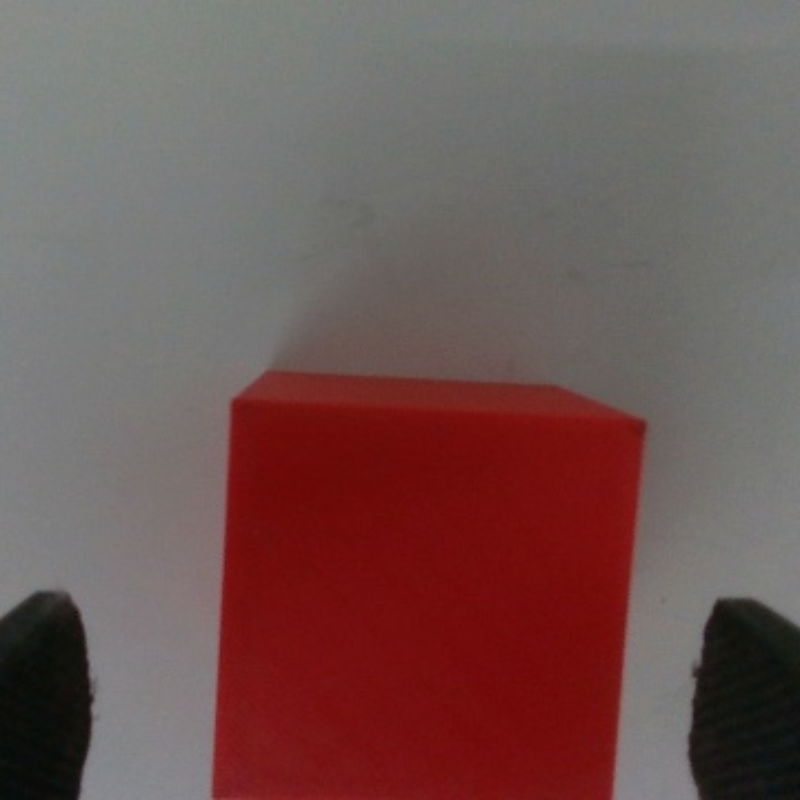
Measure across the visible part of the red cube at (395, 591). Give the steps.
True span ≈ 5.1 cm
Edges: (225, 583), (625, 603)
Apparent span = √((625 - 225)² + (603 - 583)²) = 400 px
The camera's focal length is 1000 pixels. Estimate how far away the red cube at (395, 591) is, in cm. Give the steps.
Depth = focal length × true span / apparent span = 1000 × 5.1 / 400 = 12.8 cm
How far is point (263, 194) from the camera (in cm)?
16.7
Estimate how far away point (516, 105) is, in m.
0.167
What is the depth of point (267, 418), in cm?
12.5
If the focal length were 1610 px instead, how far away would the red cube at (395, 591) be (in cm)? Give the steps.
Depth = focal length × true span / apparent span = 1610 × 5.1 / 400 = 20.5 cm
